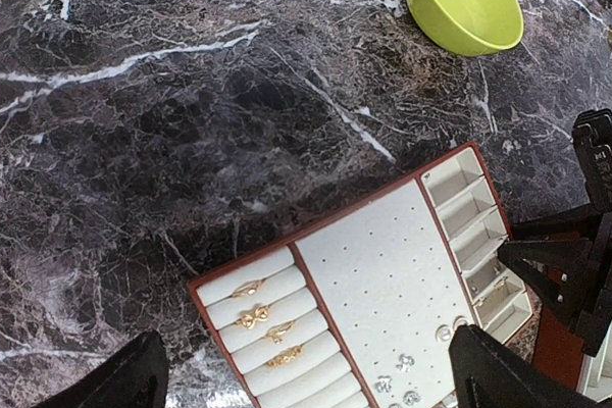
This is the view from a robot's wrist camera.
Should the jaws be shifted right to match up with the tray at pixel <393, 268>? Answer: yes
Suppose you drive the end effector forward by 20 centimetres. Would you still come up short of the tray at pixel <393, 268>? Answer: no
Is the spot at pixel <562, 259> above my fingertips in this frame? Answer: yes
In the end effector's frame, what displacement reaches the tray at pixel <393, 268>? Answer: 5.1 centimetres to the right, 4.9 centimetres down and 9.5 centimetres forward
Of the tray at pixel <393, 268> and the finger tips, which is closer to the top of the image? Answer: the tray at pixel <393, 268>
